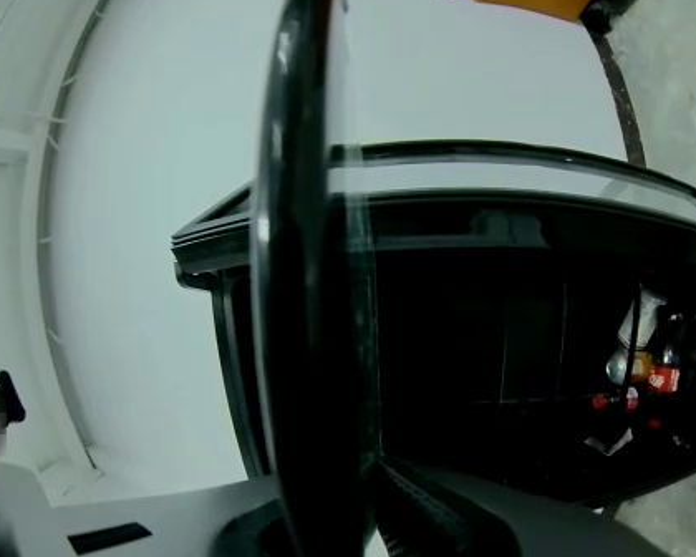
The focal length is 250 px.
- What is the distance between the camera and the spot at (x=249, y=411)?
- 275 millimeters
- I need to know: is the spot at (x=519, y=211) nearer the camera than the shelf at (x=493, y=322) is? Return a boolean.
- True
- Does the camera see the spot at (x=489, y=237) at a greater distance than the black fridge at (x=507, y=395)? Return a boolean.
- False
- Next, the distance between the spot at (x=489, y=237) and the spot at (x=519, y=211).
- 31 millimeters
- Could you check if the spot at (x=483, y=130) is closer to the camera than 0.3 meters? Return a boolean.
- False
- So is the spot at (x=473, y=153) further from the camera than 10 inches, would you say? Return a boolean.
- True
